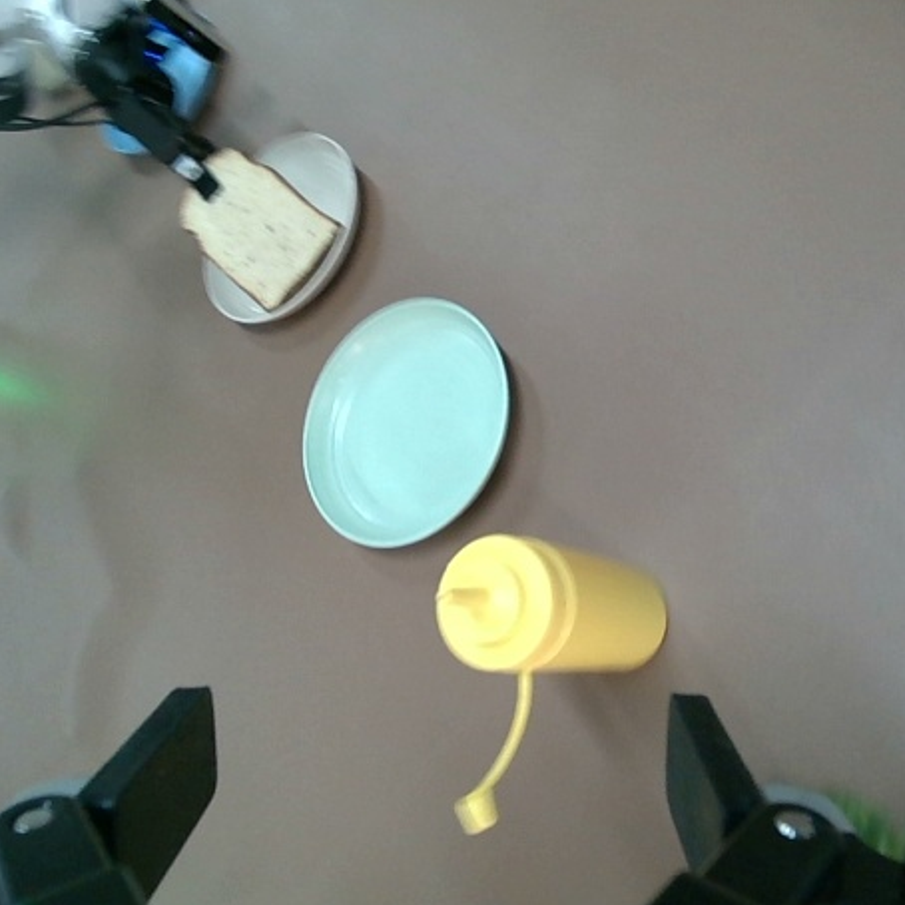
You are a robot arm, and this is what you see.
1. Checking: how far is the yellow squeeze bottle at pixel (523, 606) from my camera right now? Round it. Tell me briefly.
Maybe 0.35 m.
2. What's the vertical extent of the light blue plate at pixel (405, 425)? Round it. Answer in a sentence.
It's 0.02 m tall.
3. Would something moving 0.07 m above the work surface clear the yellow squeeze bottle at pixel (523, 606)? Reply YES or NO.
NO
